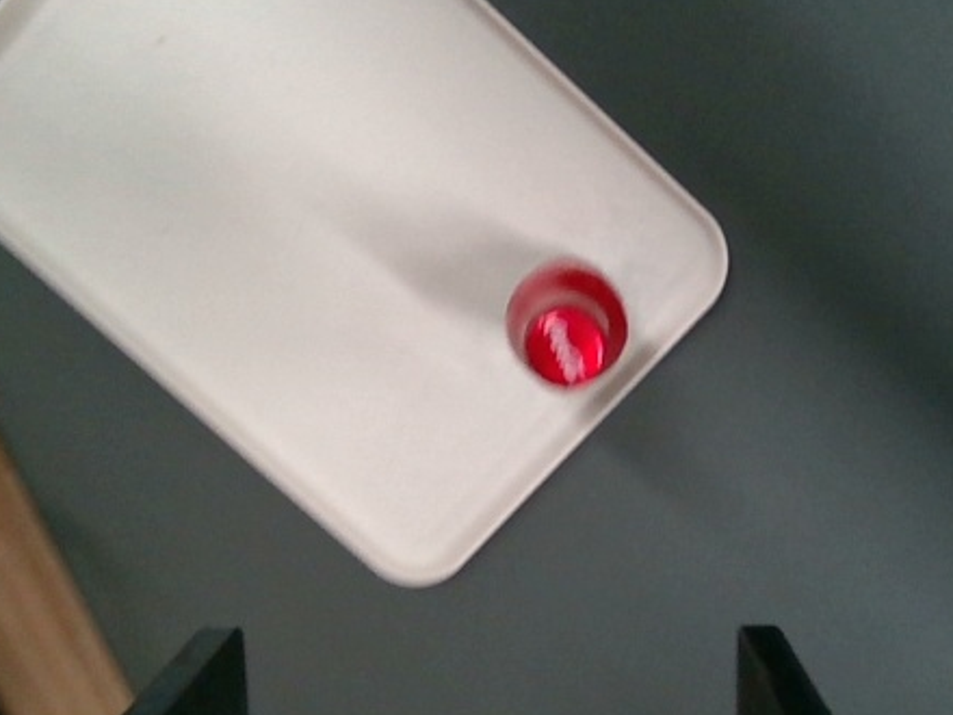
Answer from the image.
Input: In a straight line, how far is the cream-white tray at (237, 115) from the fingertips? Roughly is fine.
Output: Distance is 15 in.
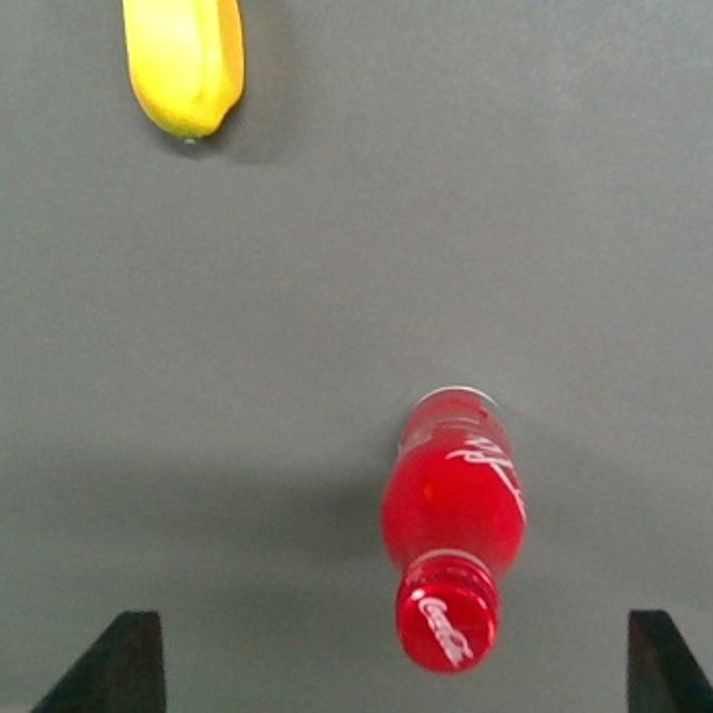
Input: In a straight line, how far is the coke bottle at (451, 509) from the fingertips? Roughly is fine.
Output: Distance is 4 in.
